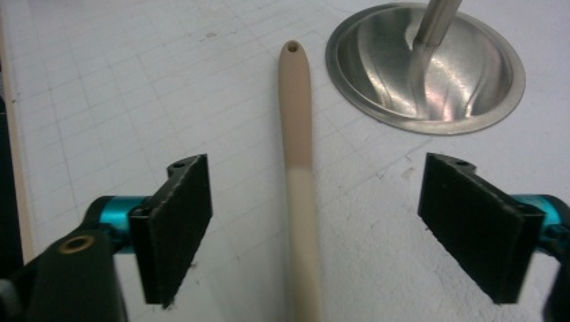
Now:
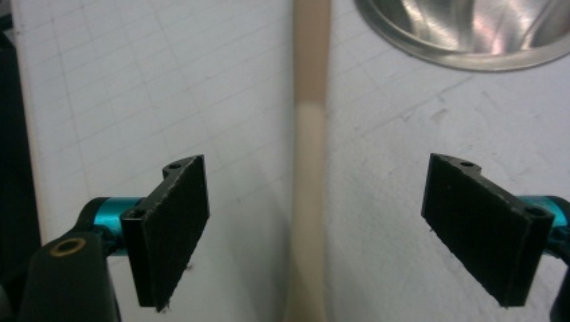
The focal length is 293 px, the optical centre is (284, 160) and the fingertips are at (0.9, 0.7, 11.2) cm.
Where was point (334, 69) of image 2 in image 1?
[316, 134]
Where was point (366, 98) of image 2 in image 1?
[346, 159]
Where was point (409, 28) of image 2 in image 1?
[376, 100]
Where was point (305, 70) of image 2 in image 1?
[292, 135]
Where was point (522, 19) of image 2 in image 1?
[463, 94]
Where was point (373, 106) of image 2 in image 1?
[352, 166]
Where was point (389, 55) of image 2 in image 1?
[362, 122]
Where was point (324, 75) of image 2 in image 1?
[309, 140]
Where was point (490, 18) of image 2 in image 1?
[438, 93]
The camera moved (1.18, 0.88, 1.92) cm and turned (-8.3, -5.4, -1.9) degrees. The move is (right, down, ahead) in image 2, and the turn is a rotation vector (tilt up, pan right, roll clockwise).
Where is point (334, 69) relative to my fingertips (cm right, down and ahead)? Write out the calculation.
Same point in image 1: (316, 134)
Lens distortion: small
Without the rotation = (316, 134) rotated by (8.3, 5.4, 1.9) degrees = (347, 91)
Disparity in y = 91 - 69 = 22 px
Pixels from centre = 91 - 160 = -69 px
Depth = (focal length * move down - pixels from centre * move ahead) / disparity = (293 * 0.88 - (-69) * 1.92) / 22 = (257.84 - (-132.48)) / 22 = 390.32 / 22 = 17.7 cm
Right of the camera = (x - centre x) * depth / focal length = (334 - 284) * 17.7 / 293 = 3.0 cm
Down from the camera = (y - centre y) * depth / focal length = (69 - 160) * 17.7 / 293 = -5.5 cm
From the fingertips = (right, down, depth) - fingertips = (3.0, -5.5, 17.7) - (0.9, 0.7, 11.2) = (2.1, -6.2, 6.5) cm
Is that point where the fingertips would close? no
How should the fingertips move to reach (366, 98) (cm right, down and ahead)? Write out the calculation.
Same point in image 1: (346, 159)
Lens distortion: small
Without the rotation = (346, 159) rotated by (8.3, 5.4, 1.9) degrees = (377, 118)
Disparity in y = 118 - 98 = 20 px
Pixels from centre = 118 - 160 = -42 px
Depth = (focal length * move down - pixels from centre * move ahead) / disparity = (293 * 0.88 - (-42) * 1.92) / 20 = (257.84 - (-80.64)) / 20 = 338.48 / 20 = 16.9 cm
Right of the camera = (x - centre x) * depth / focal length = (366 - 284) * 16.9 / 293 = 4.7 cm
Down from the camera = (y - centre y) * depth / focal length = (98 - 160) * 16.9 / 293 = -3.6 cm
From the fingertips = (right, down, depth) - fingertips = (4.7, -3.6, 16.9) - (0.9, 0.7, 11.2) = (3.8, -4.3, 5.7) cm
Is that point where the fingertips would close? no
